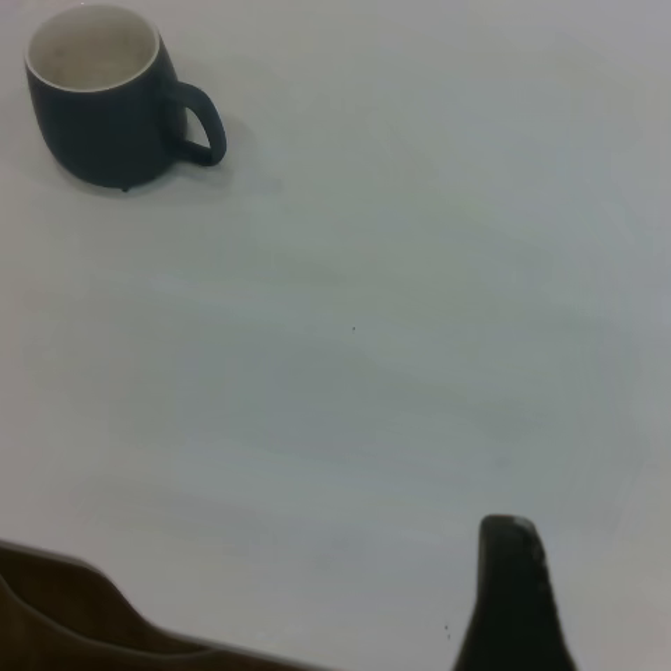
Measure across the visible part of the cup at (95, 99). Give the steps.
Real size ≈ 8.9 cm
Edge pixels: (37, 115), (176, 77)
Size in the image = √((176 - 37)² + (115 - 77)²) = 144 px
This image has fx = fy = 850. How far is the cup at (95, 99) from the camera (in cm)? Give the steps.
Depth = focal length · real size / size in the image = 850 · 8.9 / 144 = 52.5 cm
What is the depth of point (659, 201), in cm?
58.5
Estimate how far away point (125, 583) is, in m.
0.45
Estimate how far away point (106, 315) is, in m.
0.53
